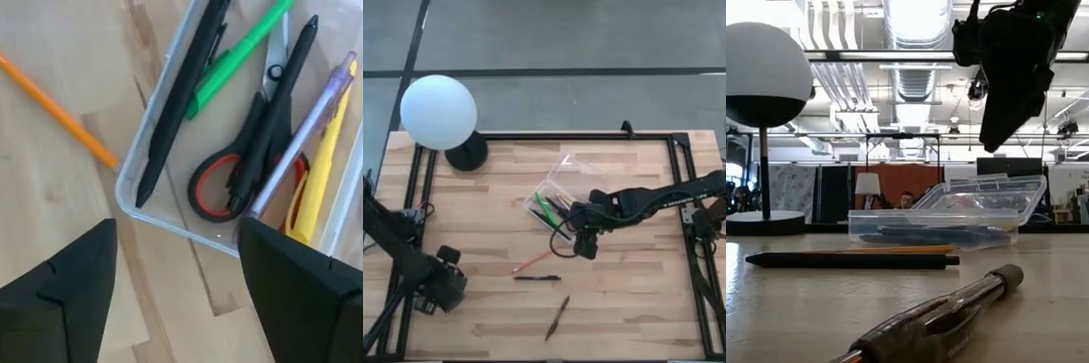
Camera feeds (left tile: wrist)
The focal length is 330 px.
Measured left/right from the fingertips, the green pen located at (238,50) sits 4.6 cm to the right.
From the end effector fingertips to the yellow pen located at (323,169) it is 13.7 cm.
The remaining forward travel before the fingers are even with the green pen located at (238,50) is 14.2 cm.
